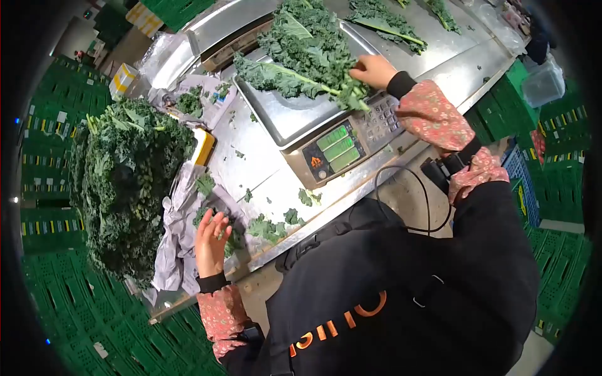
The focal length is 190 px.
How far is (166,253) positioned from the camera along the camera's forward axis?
468 millimetres

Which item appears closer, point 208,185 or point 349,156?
point 349,156

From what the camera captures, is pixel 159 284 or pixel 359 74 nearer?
pixel 359 74

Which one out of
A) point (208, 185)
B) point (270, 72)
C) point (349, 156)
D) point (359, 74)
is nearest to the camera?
point (359, 74)

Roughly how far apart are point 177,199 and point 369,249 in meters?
0.505

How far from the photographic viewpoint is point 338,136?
41.5 centimetres

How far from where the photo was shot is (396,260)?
20.1 cm

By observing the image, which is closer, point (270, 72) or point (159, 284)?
point (270, 72)

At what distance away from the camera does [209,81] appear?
523mm

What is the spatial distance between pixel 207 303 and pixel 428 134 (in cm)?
47.9

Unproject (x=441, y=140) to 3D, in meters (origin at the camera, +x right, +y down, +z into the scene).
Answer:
(0.202, -0.076, 0.221)

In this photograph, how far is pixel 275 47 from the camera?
0.358 m

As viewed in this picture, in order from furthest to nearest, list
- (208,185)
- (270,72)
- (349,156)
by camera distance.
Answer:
(208,185) > (349,156) > (270,72)

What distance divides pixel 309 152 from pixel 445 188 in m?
0.286

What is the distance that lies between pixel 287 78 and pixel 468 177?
0.378 m

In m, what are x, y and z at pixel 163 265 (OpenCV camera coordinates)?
(-0.446, 0.232, 0.467)

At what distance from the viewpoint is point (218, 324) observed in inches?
11.12

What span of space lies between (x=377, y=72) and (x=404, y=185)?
1139mm

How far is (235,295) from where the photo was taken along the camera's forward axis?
0.334 metres

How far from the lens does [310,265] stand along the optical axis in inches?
11.15

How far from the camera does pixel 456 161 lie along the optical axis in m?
0.221

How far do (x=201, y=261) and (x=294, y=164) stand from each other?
11.42 inches

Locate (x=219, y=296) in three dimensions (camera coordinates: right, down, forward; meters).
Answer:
(-0.158, 0.197, 0.304)
